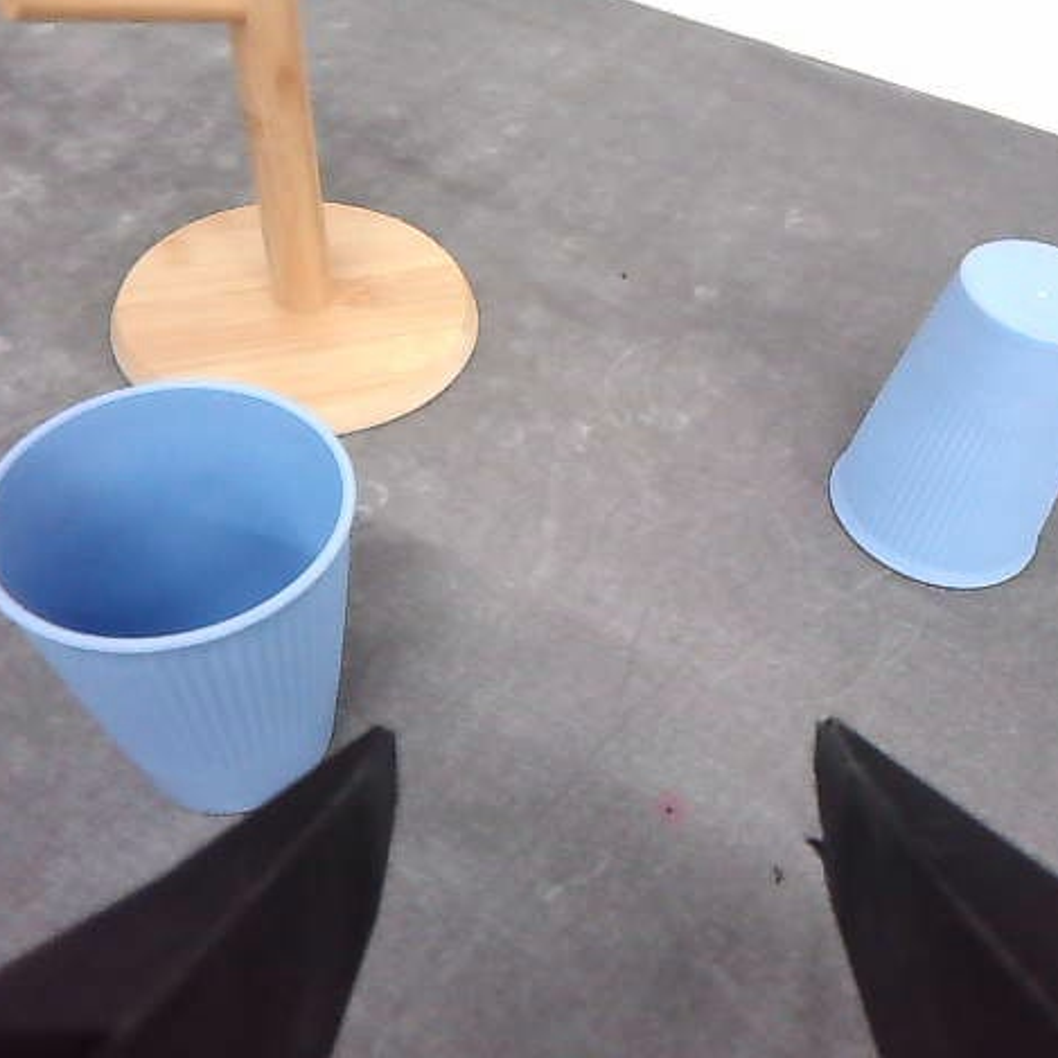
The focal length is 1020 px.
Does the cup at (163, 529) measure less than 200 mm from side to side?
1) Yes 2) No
1
